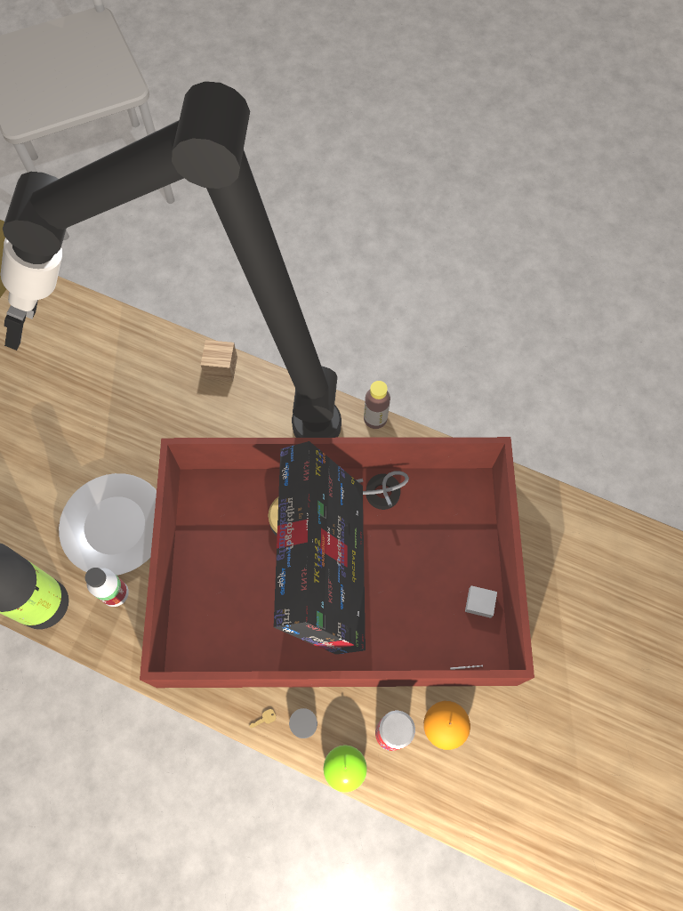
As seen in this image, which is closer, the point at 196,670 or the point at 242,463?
the point at 196,670

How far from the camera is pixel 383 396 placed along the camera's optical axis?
135.6 cm

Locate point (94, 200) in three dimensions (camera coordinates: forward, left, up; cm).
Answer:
(89.7, 28.7, 29.7)

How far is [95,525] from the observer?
4.526 ft

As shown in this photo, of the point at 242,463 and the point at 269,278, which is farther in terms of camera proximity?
the point at 242,463

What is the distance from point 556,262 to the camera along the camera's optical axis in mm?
2598

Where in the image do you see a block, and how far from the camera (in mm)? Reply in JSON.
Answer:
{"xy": [481, 601], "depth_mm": 1311}

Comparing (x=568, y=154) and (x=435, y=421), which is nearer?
(x=435, y=421)

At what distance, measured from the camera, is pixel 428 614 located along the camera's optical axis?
132.5 cm

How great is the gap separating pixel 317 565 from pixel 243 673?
20.2 cm

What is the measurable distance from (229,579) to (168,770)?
91.1 cm

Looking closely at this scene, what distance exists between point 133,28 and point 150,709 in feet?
8.34

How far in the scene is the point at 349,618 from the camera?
1215 mm

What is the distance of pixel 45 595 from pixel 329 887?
1.15 metres

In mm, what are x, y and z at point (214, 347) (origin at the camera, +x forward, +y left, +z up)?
(1461, 240, 205)

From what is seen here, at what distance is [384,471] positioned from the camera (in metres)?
1.42

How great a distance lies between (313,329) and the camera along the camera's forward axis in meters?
2.49

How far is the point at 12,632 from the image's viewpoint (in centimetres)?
211.6
